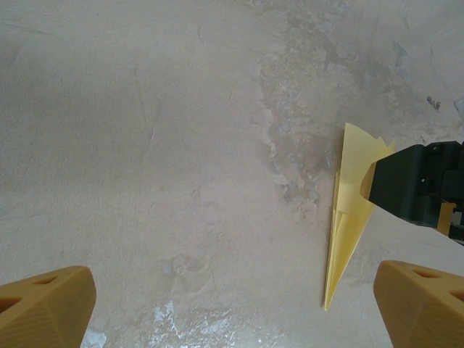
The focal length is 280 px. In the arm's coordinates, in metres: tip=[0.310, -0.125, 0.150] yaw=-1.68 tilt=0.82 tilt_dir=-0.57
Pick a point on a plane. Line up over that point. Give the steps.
Plane: pixel (349, 218)
Going straight down, the gripper lands at: (153, 258)
Offset right in the picture ≈ 0.198 m
Offset up in the picture ≈ 0.039 m
Picture right, in the arm's axes = (cos(yaw), sin(yaw)) = (cos(-1.68), sin(-1.68)) = (-0.109, -0.994)
Picture up, in the arm's axes = (-sin(yaw), cos(yaw)) = (0.994, -0.109)
Move = offset right × picture right + offset up × picture up = 0.198 × (-0.109, -0.994) + 0.039 × (0.994, -0.109) = (0.017, -0.201) m
Goal = tip + move = (0.310, -0.125) + (0.017, -0.201) = (0.327, -0.326) m
Length of the move = √(0.017² + (-0.201)²) = 0.202 m
Lined up to begin with (within 0.02 m)? 0.202 ≥ 0.02, so no
